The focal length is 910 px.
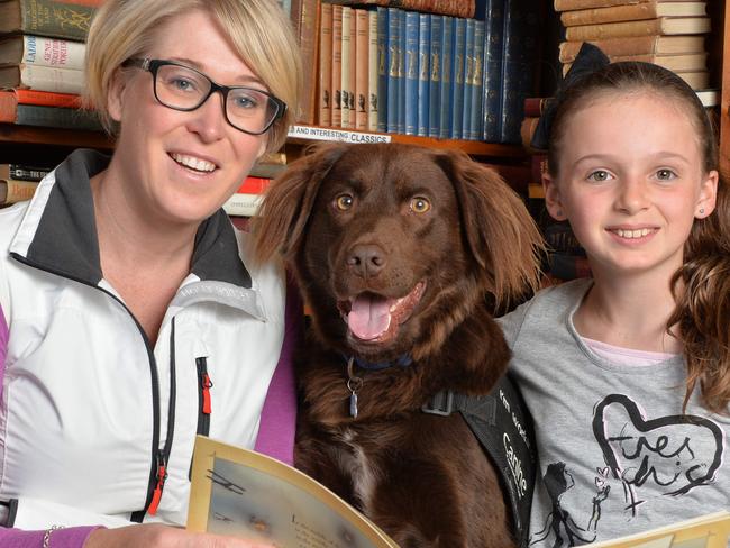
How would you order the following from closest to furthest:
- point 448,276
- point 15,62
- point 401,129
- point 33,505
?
point 33,505 < point 448,276 < point 15,62 < point 401,129

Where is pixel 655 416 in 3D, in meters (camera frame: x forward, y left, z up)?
(1.69, -0.54, -0.26)

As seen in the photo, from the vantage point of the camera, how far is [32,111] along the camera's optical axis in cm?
226

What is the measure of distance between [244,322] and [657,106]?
0.88 m

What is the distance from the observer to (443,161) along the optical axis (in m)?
1.85

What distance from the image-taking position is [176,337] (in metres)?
1.60

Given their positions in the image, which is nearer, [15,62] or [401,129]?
[15,62]

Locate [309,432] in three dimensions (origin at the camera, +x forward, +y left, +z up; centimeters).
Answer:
(178, 11, -31)

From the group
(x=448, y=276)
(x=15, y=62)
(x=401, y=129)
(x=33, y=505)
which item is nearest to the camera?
(x=33, y=505)

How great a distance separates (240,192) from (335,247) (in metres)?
1.04

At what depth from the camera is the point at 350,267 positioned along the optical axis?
1625 millimetres

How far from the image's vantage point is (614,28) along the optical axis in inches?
107

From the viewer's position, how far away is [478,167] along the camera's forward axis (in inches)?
73.1

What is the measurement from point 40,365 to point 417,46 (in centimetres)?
196

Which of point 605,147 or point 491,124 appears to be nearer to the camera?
point 605,147

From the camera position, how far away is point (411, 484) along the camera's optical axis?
1648 mm

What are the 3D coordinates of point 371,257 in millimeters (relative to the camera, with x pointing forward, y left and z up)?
(1607, -11, 29)

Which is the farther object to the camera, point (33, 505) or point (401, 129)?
point (401, 129)

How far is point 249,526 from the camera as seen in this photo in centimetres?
120

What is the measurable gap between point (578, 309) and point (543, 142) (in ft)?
1.26

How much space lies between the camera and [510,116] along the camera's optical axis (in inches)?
129

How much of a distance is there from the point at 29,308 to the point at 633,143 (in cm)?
111

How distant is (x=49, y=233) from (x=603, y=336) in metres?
1.06
